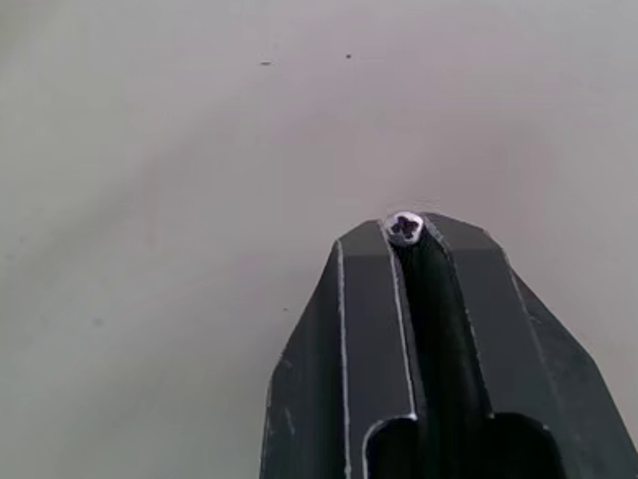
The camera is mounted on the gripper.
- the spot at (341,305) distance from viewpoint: 7.0 cm
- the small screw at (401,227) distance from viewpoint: 8.6 cm
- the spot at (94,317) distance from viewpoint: 11.8 cm
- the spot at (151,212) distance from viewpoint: 12.6 cm
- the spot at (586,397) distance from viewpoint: 6.1 cm
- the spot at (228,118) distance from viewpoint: 13.4 cm
